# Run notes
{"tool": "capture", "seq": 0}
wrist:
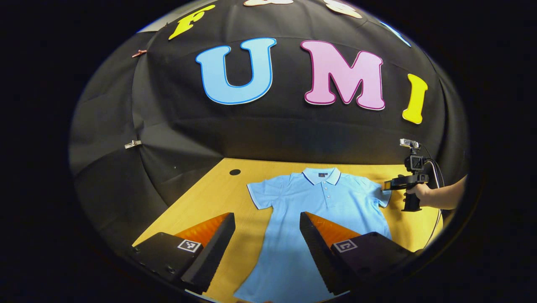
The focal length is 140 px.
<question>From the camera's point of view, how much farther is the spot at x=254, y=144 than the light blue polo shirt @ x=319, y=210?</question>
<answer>25.1 centimetres, approximately.</answer>
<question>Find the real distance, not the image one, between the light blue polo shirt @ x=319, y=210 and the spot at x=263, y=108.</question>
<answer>Estimated: 44.1 centimetres.</answer>
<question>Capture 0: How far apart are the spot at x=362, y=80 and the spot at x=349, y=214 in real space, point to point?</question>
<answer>It's about 52.2 centimetres.</answer>
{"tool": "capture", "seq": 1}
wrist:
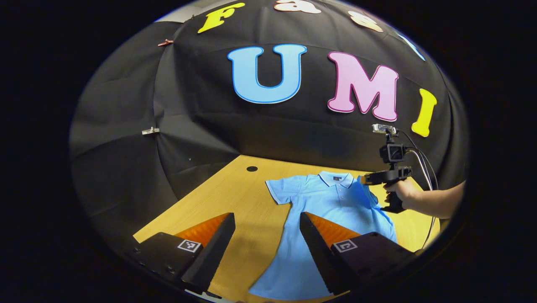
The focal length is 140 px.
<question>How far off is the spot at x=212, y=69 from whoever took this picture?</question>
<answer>The depth is 47.0 centimetres.</answer>
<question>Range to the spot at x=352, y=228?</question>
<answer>That's 27.3 centimetres.</answer>
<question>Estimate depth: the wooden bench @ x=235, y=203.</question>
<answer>Maybe 40.4 centimetres.</answer>
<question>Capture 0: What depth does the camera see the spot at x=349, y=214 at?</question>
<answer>Depth: 31.4 centimetres.</answer>
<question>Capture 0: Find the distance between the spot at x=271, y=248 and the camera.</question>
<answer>Looks like 24.6 centimetres.</answer>
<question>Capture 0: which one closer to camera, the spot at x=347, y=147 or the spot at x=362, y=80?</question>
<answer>I'd say the spot at x=362, y=80.</answer>
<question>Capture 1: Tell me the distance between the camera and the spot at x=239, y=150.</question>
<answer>Roughly 72.9 centimetres.</answer>
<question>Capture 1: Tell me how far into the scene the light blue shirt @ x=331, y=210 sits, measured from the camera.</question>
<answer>Around 36.0 centimetres.</answer>
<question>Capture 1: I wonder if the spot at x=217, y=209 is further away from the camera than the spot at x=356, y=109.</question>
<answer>No.</answer>
